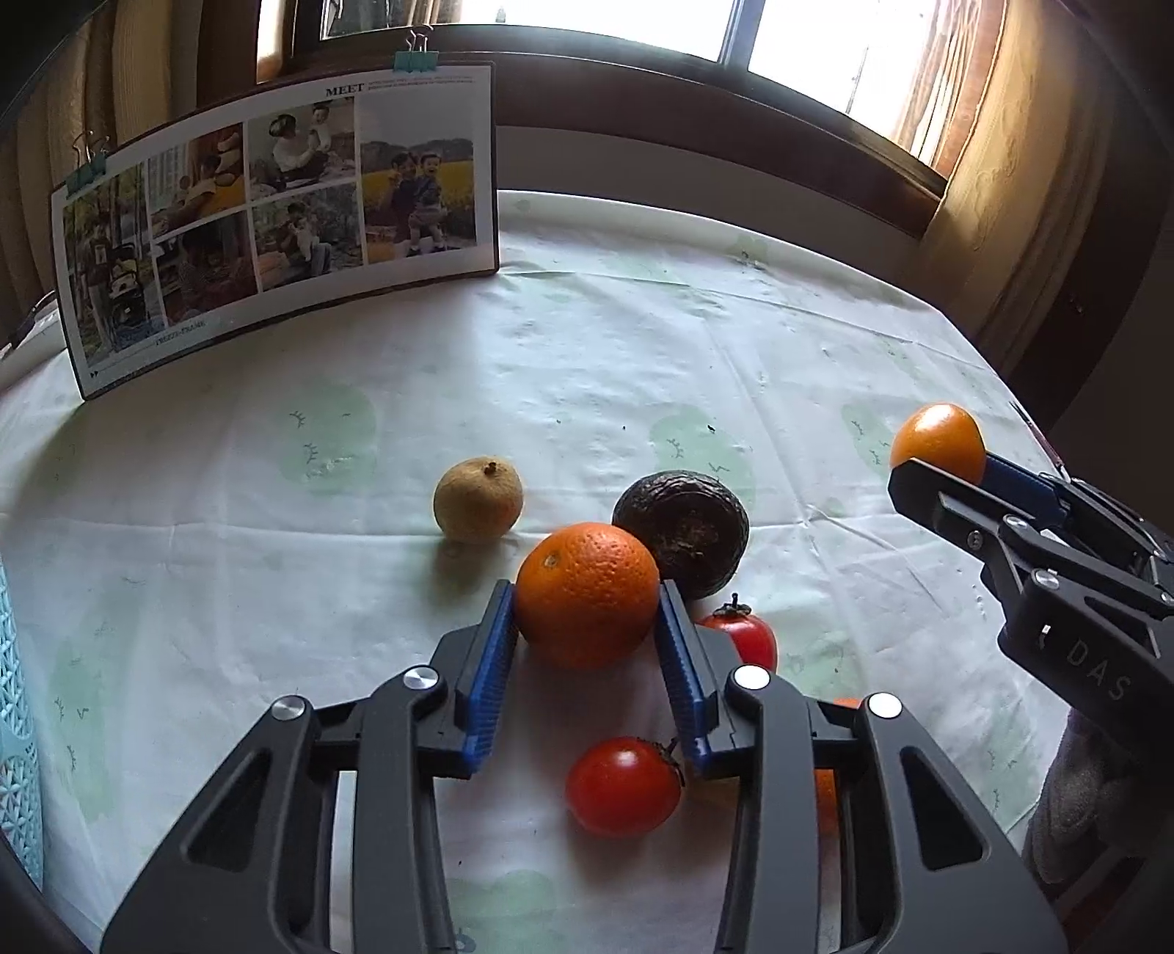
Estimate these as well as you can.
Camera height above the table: 12.6 centimeters
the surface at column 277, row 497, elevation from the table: 0.0 centimeters
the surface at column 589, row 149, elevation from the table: 2.7 centimeters
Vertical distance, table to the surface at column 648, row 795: 2.0 centimeters
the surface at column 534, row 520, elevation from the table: 0.0 centimeters
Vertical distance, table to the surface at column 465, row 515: 1.6 centimeters
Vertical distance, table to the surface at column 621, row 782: 2.1 centimeters
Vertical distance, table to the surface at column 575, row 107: 8.6 centimeters
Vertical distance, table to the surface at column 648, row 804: 2.0 centimeters
